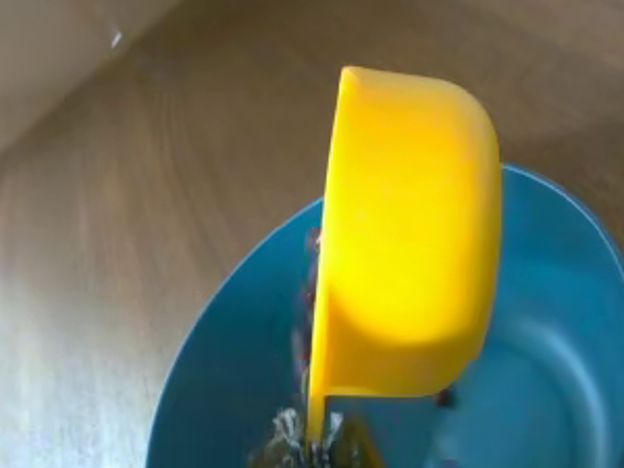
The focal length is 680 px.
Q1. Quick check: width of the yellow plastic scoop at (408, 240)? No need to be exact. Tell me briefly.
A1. 3 cm wide.

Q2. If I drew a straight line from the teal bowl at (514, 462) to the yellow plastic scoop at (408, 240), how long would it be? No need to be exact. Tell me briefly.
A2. Just about 16 cm.

